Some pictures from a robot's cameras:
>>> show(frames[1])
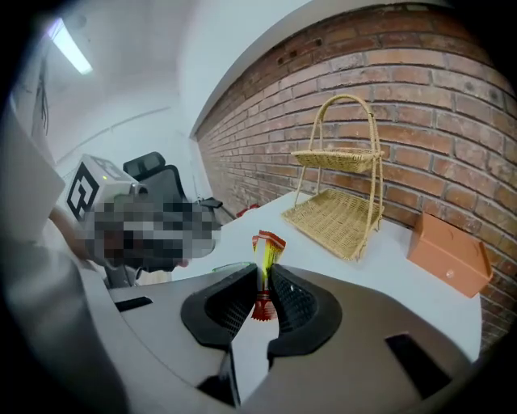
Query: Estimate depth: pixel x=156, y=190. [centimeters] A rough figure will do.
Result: 81 cm.
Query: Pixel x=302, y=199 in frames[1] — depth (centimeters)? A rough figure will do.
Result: 54 cm.
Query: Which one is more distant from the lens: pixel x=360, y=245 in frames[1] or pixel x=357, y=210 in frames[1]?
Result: Pixel x=357, y=210 in frames[1].
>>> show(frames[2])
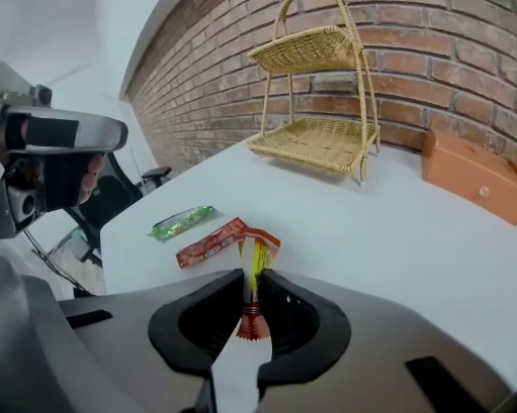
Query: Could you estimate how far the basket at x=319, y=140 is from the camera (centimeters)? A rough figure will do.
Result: 35 cm.
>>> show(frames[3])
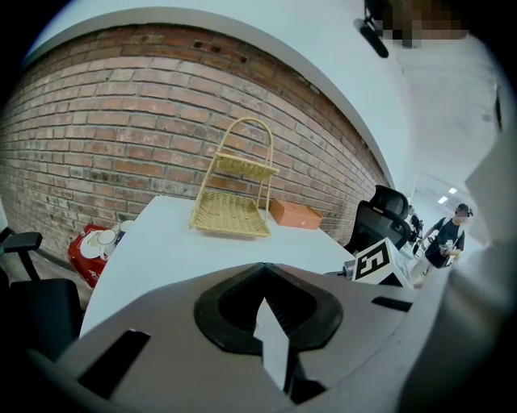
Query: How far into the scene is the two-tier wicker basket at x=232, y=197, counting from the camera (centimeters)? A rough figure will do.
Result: 52 cm.
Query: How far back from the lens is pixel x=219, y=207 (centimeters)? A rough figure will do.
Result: 45 cm.
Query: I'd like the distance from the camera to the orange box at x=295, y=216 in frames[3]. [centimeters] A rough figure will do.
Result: 53 cm.
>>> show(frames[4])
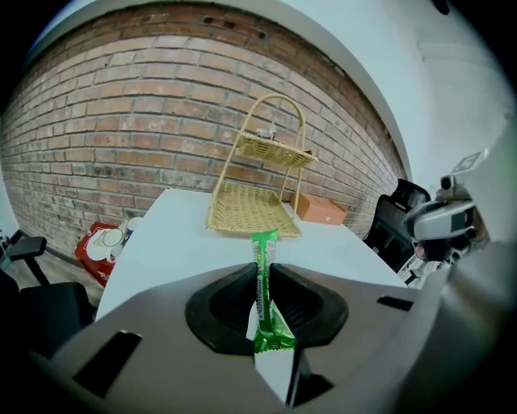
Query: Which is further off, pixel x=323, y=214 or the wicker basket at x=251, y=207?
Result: Pixel x=323, y=214.
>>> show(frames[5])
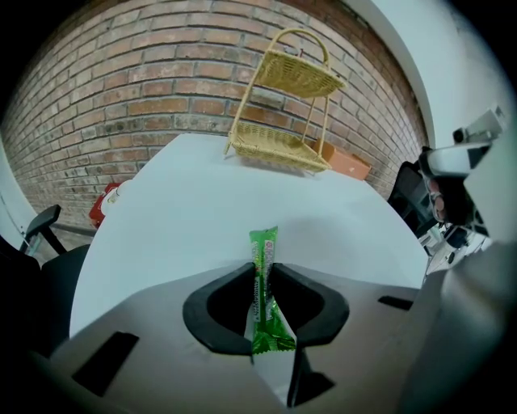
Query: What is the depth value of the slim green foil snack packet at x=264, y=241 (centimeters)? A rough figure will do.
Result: 12 cm.
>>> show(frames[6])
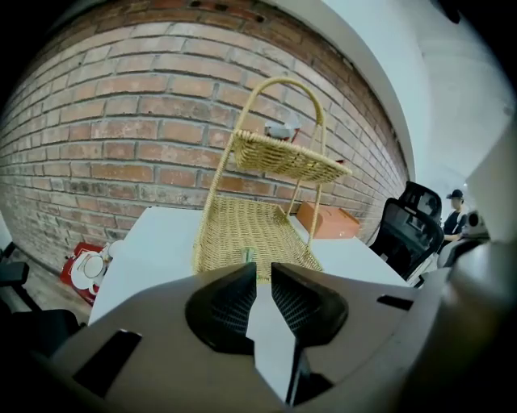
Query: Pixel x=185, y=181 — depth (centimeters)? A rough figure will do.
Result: 30 cm.
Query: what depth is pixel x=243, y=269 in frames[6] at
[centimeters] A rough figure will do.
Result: 9 cm.
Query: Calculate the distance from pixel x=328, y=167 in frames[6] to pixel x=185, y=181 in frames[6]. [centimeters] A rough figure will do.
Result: 34 cm.
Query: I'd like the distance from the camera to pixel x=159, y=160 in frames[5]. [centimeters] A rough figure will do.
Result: 20 cm.
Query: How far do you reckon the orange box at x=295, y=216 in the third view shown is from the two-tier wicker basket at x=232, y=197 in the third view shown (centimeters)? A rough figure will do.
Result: 29 cm.
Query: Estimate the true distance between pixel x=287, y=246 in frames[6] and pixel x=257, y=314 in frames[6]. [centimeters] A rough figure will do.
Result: 17 cm.
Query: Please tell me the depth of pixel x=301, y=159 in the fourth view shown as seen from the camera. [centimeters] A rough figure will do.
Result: 23 cm.
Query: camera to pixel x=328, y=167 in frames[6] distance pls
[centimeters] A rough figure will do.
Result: 13 cm.
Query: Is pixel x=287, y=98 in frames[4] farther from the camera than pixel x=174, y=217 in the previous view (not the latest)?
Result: Yes.
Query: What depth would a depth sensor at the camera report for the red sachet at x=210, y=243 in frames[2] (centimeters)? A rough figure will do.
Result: 17 cm.
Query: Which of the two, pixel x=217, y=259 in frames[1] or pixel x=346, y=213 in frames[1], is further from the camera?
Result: Pixel x=346, y=213 in frames[1].
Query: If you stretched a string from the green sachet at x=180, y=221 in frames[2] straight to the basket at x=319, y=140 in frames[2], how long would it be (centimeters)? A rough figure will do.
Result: 35 cm.
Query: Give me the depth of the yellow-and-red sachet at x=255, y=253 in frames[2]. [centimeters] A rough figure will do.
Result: 11 cm.
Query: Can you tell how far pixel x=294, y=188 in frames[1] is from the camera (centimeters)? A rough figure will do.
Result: 62 cm.
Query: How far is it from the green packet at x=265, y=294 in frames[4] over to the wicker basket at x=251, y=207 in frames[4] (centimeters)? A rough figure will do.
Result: 32 cm.
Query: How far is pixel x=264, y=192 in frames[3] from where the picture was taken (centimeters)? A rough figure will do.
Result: 60 cm.
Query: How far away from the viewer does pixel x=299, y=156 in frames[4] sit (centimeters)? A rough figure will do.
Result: 22 cm.
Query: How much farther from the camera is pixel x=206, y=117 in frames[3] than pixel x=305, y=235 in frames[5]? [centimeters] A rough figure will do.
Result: 21 cm.
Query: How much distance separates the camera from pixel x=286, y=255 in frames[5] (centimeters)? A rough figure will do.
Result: 13 cm.
